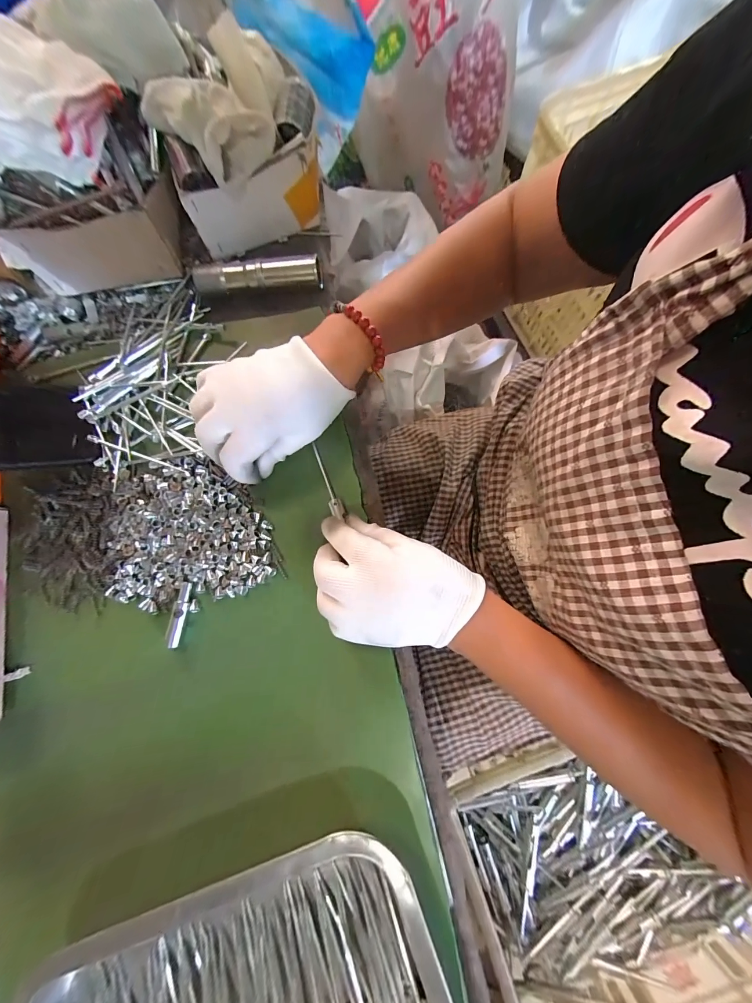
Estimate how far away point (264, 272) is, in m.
0.314
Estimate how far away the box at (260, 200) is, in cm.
31.3
